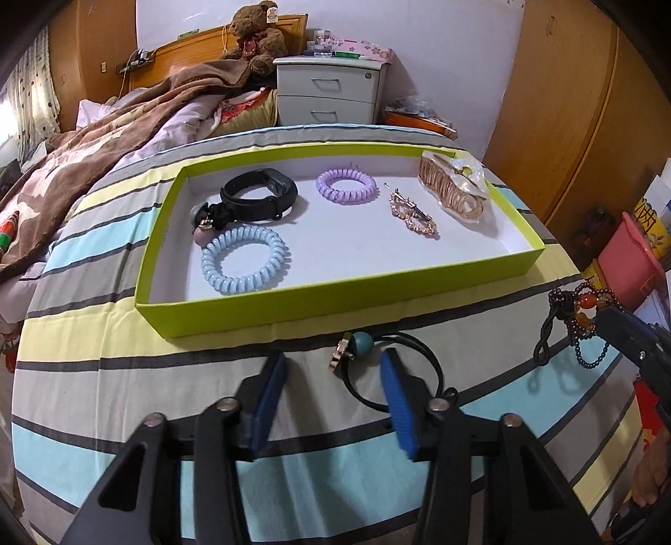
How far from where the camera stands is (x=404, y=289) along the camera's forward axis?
138 millimetres

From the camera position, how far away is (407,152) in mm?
226

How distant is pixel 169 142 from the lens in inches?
17.88

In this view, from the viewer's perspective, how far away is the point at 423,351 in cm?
13.5

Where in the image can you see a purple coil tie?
(345, 185)

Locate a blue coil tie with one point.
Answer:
(245, 260)

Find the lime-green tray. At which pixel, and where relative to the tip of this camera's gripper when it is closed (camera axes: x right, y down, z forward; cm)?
(335, 302), offset (0.2, -2.8, 0.1)

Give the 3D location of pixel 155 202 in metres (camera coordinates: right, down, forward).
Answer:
(-0.173, -0.084, 0.200)

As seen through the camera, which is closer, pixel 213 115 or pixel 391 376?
pixel 391 376

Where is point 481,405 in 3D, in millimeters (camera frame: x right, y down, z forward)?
(83, 65, 116)

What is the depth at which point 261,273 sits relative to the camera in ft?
0.484

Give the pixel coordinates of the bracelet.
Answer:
[583, 310]

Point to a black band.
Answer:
(260, 196)

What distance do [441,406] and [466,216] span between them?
0.177 meters

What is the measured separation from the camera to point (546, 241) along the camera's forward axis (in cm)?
21.1

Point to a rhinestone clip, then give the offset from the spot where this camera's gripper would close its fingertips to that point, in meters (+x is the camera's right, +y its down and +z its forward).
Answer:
(413,214), offset (0.067, -0.096, 0.067)

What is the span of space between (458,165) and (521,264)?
11.8 centimetres

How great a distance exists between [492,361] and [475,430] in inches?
3.32

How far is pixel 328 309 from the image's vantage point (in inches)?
5.36

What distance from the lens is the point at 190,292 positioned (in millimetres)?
144

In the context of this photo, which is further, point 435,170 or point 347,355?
point 435,170

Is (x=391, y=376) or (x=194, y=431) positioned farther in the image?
(x=391, y=376)
